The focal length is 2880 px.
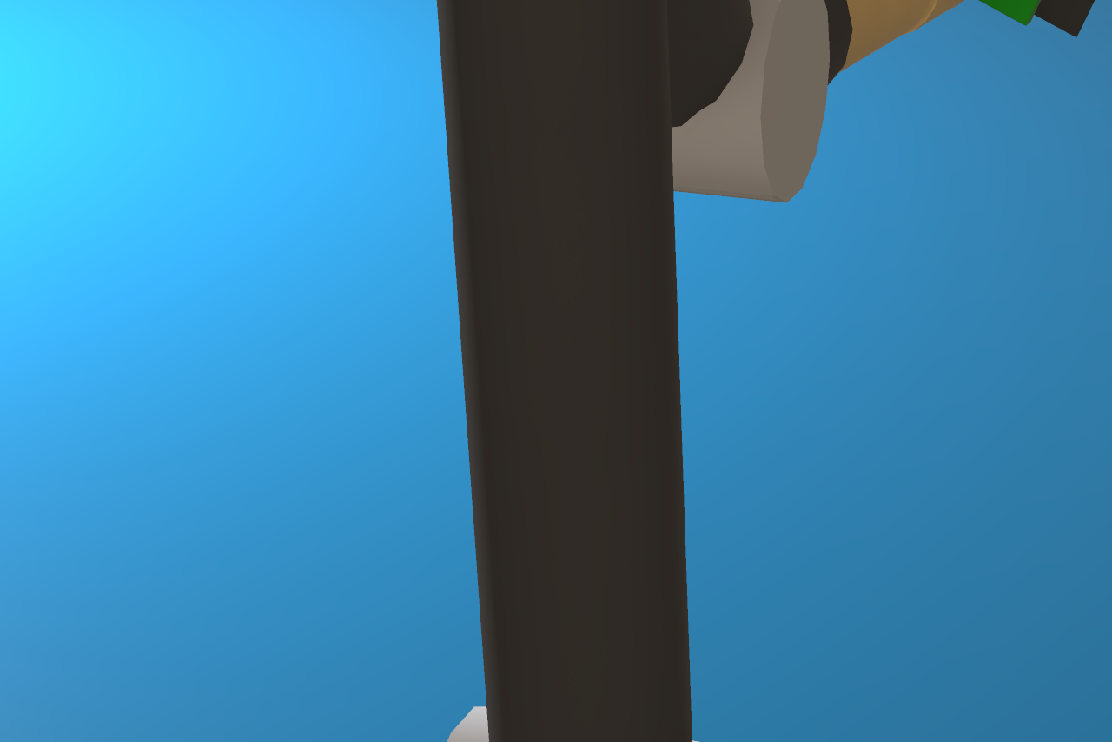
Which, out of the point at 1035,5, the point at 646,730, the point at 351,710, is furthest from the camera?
the point at 351,710

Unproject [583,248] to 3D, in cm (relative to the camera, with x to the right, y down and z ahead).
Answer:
(0.6, -2.7, 63.6)

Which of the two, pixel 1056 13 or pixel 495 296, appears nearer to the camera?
pixel 495 296

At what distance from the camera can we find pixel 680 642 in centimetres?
69.9

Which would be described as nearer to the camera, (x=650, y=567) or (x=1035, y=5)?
(x=650, y=567)

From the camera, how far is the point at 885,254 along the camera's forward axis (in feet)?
5.157

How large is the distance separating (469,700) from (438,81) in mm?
914

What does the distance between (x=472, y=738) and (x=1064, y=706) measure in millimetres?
397

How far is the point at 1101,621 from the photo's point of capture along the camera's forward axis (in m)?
1.134

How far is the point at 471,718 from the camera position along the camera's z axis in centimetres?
73.9

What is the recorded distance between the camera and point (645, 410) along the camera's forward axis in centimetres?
66.1

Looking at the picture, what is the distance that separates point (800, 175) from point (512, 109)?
9.18 inches

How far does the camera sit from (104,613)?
115.1cm

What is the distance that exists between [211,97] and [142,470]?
64.8cm

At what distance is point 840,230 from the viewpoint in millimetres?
1612

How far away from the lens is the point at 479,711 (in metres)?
0.743

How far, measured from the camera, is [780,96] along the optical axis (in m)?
0.813

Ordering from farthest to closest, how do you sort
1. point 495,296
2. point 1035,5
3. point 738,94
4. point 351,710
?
point 351,710 → point 1035,5 → point 738,94 → point 495,296

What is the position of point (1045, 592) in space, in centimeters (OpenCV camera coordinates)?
(19.7, 8.9, 115.9)

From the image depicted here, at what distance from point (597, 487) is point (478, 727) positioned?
10.0 centimetres

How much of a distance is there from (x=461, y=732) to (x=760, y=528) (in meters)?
0.504

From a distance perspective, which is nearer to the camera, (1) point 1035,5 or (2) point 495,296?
(2) point 495,296

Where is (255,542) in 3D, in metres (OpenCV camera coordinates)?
(-0.127, 0.072, 1.215)
